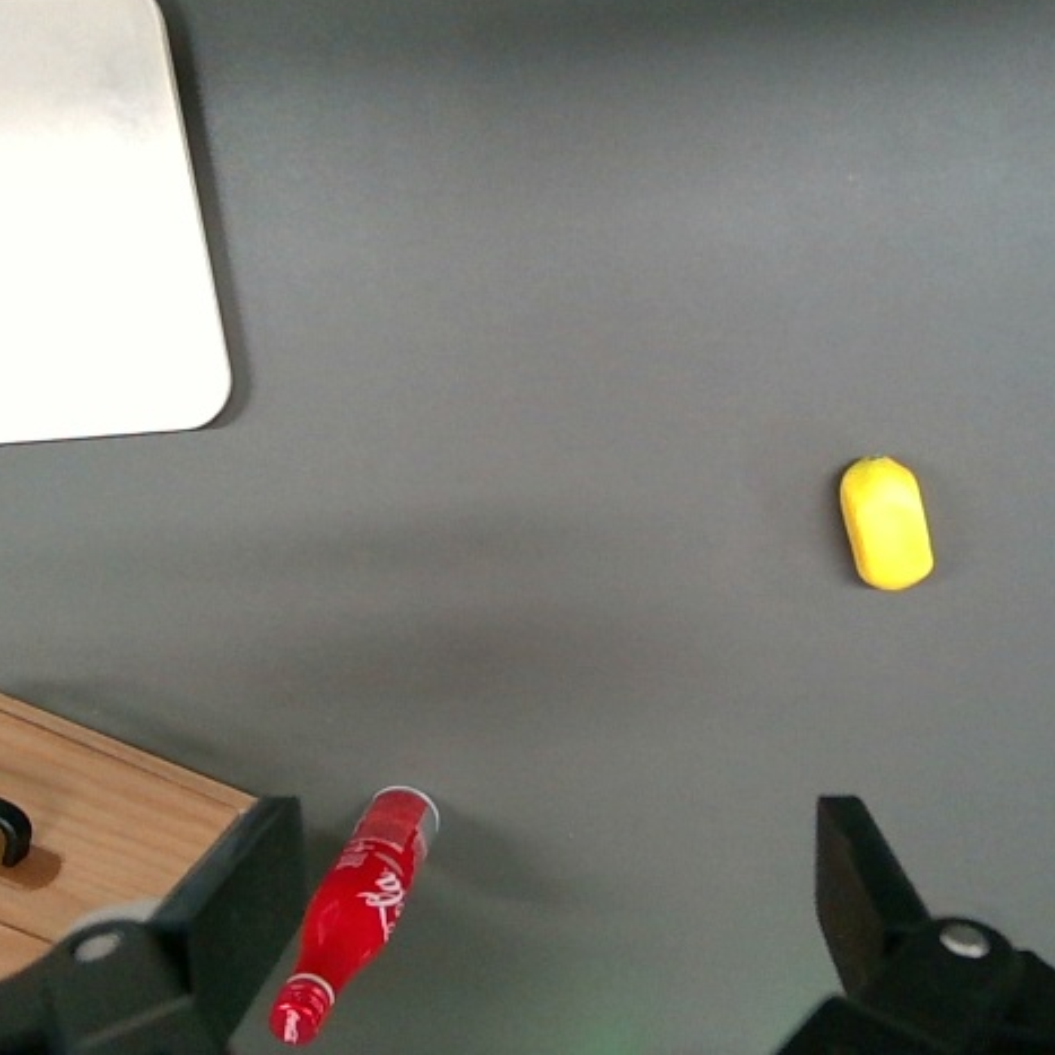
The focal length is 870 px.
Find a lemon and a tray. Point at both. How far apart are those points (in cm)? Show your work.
Lemon: at (886, 522), depth ~ 49.7 cm
Tray: at (186, 310), depth ~ 53.6 cm
Difference across the image ~ 44.0 cm
Depth difference = 53.6 - 49.7 = 3.9 cm
Total distance = sqrt(difference across the image**2 + depth difference**2) = sqrt(44.0**2 + 3.9**2) = 44.2 cm
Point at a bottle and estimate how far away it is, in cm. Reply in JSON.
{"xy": [351, 913], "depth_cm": 50.7}
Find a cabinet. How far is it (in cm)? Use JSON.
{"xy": [75, 782], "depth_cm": 57.7}
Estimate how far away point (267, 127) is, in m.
0.506
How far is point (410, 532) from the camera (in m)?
0.567
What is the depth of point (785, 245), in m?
0.503
